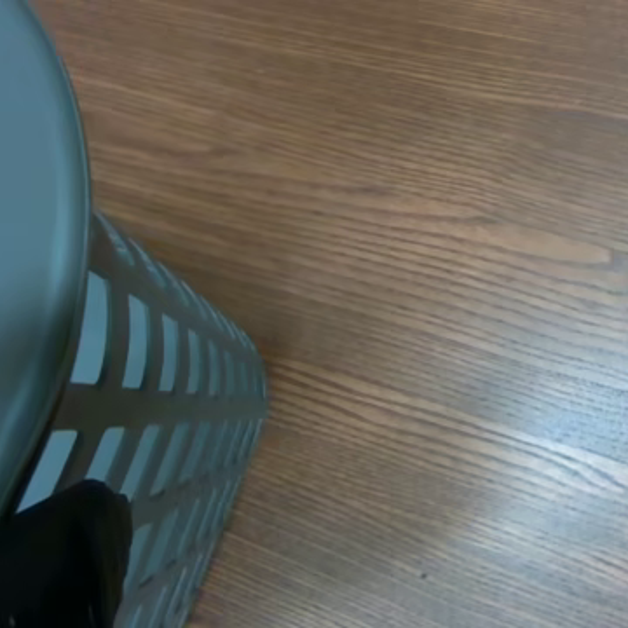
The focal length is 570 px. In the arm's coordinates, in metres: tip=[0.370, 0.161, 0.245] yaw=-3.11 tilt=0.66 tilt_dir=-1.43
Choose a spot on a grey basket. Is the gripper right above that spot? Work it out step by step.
Grey basket: at (20, 332)
Spot straight below the gripper: (427, 453)
Error right in the image ~ -0.049 m
Error up in the image ~ 0.027 m
Image right, in the arm's axes = (cos(yaw), sin(yaw)) = (cos(-3.11), sin(-3.11)) = (-1.000, -0.032)
Image up, in the arm's axes = (-sin(yaw), cos(yaw)) = (0.032, -1.000)
Move = error right * image right + error up * image up = -0.049 * (-1.000, -0.032) + 0.027 * (0.032, -1.000) = (0.050, -0.025) m
New position = tip + move = (0.370, 0.161) + (0.050, -0.025) = (0.420, 0.136) m
Distance to move = sqrt(0.050**2 + (-0.025)**2) = 0.056 m
Lined up (within 0.02 m)? 0.056 >= 0.02, so no
